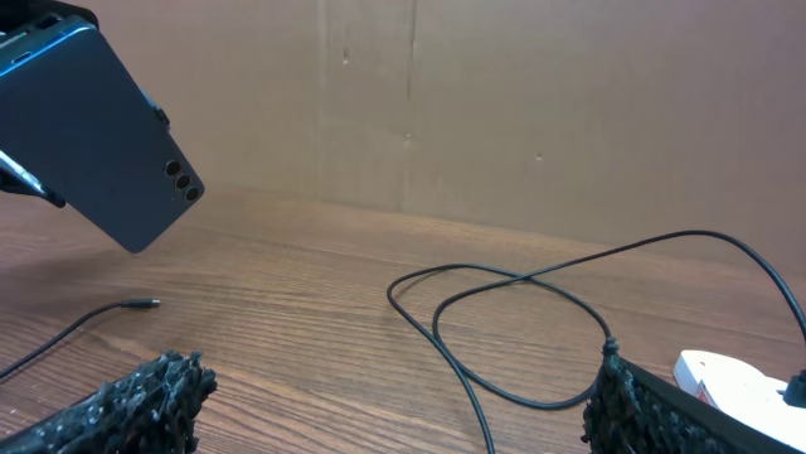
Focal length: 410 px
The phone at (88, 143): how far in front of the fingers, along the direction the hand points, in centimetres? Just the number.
16.7
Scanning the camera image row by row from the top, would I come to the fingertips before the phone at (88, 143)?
no
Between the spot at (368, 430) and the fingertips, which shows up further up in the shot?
the fingertips
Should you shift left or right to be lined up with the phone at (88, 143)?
left
